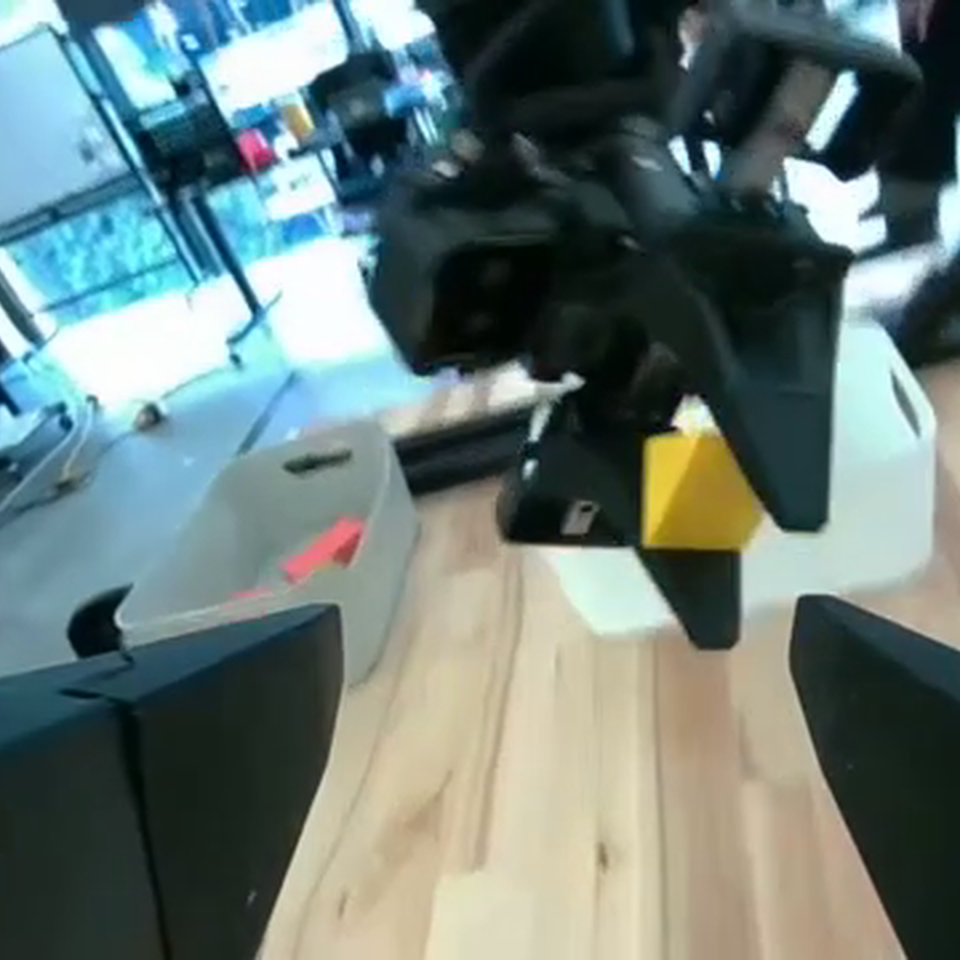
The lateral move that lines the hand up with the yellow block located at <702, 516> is 50 mm right.
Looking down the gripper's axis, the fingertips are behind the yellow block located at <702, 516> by 125 mm.
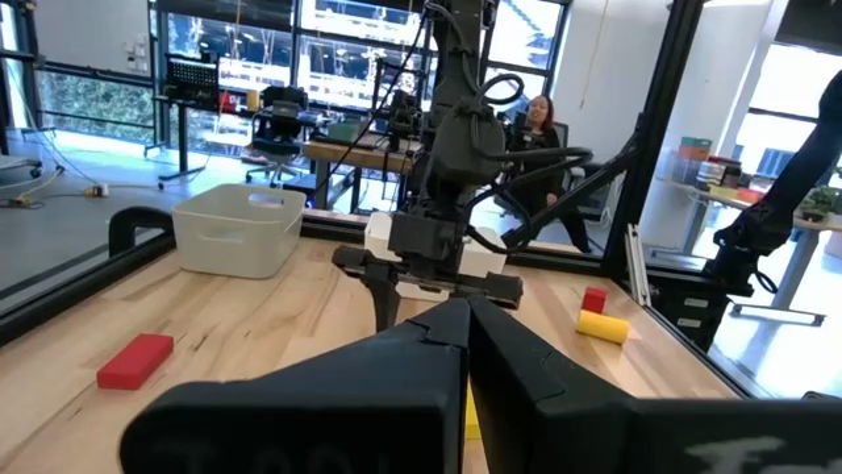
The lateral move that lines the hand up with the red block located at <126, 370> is 258 mm left.
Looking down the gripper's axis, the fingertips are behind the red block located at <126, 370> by 195 mm.
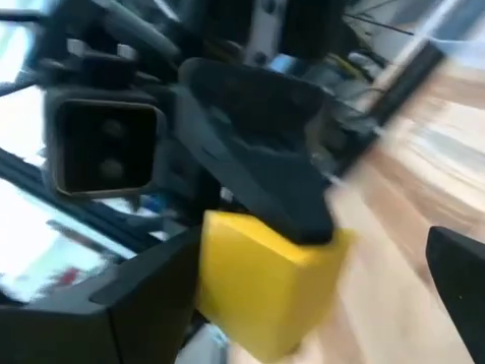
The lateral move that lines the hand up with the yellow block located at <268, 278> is 15 mm left.
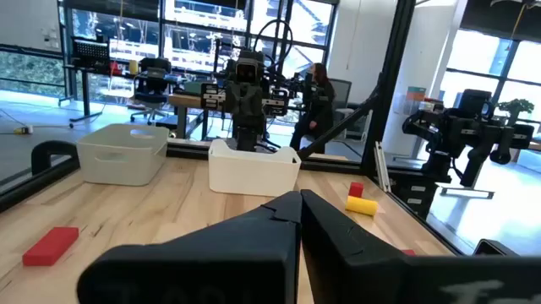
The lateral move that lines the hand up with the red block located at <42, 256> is 288 mm left.
